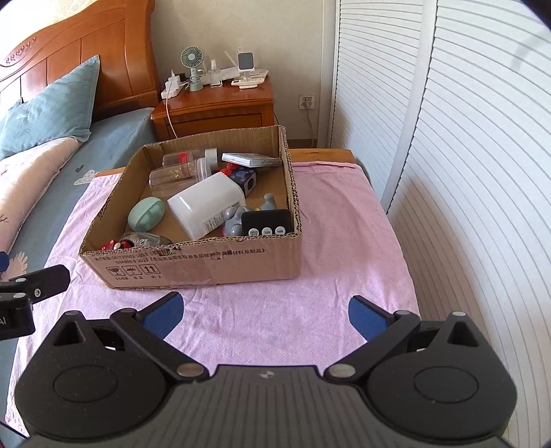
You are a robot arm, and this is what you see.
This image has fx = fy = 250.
depth to pixel (242, 55) = 84.0 centimeters
pixel (91, 72) camera depth = 74.8 centimeters
more remote of pixel (186, 208) and pixel (102, 131) = pixel (102, 131)
point-to-point distance pixel (102, 131)–pixel (279, 314) = 103.7 centimeters
larger camera distance pixel (206, 348) or pixel (455, 327) = pixel (206, 348)
pixel (279, 314) camera range = 26.4 centimeters
